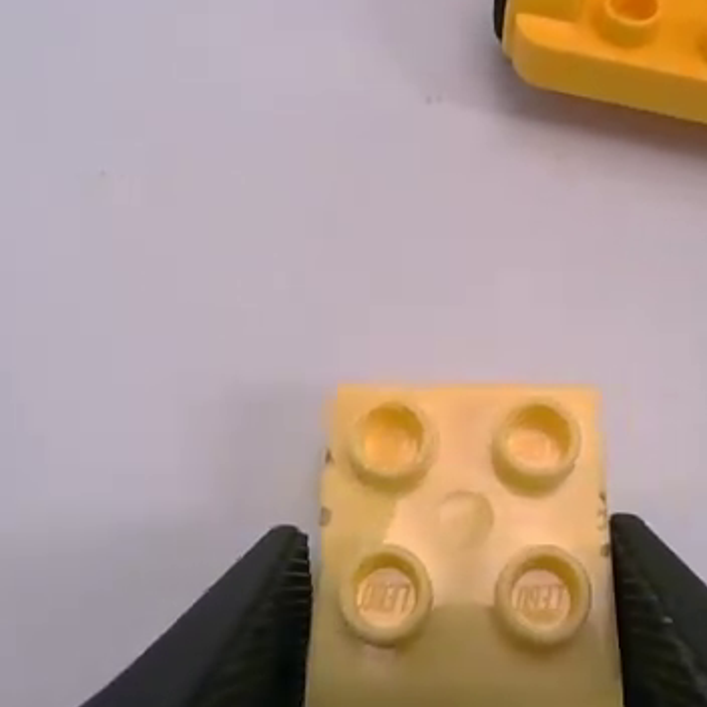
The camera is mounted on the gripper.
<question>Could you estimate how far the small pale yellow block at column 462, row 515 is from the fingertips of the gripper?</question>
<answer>I estimate 0.4 inches.</answer>
